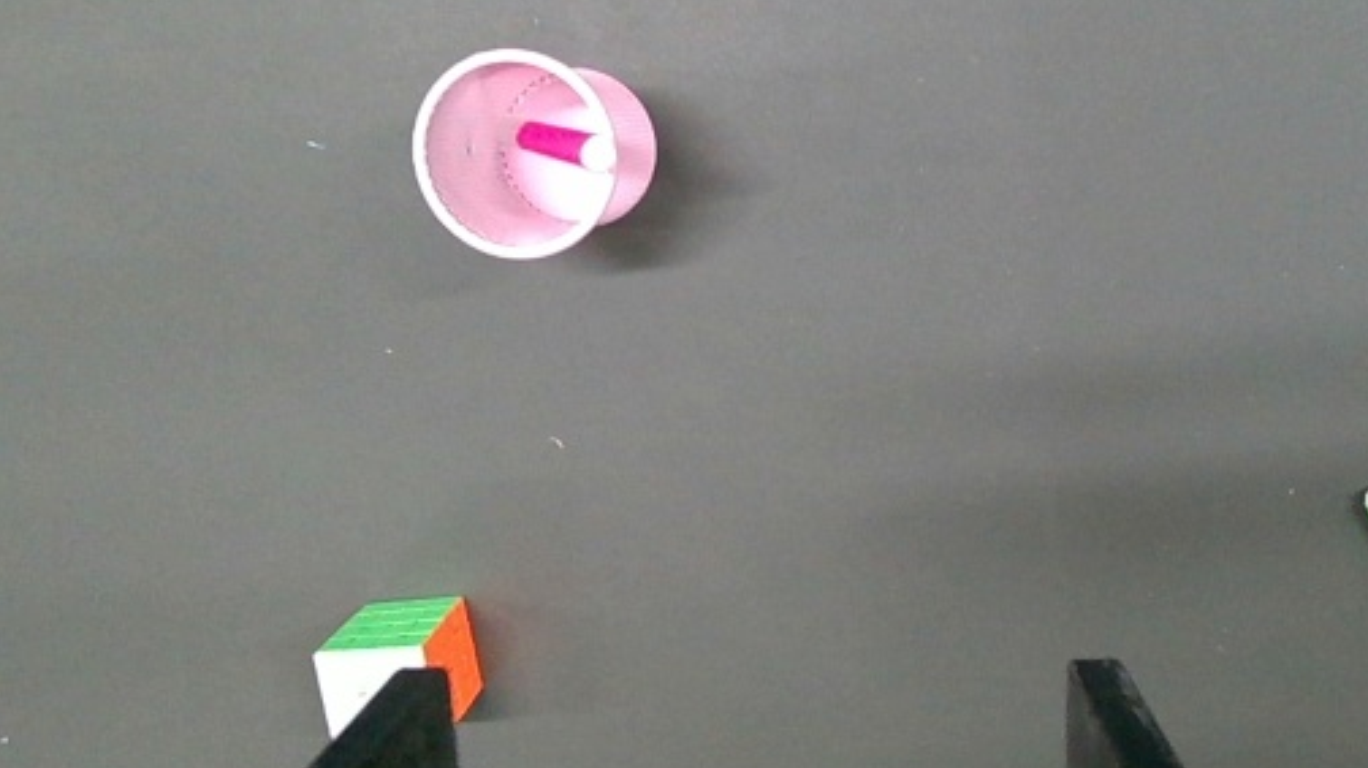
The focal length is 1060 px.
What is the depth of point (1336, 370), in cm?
54.5
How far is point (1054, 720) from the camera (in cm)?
59.2
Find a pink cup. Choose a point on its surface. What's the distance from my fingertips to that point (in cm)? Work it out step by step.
Where the fingertips would meet: pixel (764, 732), depth ≈ 16.4 cm
Pink cup: pixel (530, 145), depth ≈ 51.5 cm
Forward = object depth - fingertip depth = 51.5 - 16.4 = 35.1 cm
Right of the fingertips ≈ -13.7 cm
Down from the fingertips ≈ -15.5 cm
Total distance = √(forward² + right² + down²) = √(35.1² + (-13.7)² + (-15.5)²) = 40.7 cm
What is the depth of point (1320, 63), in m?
0.52
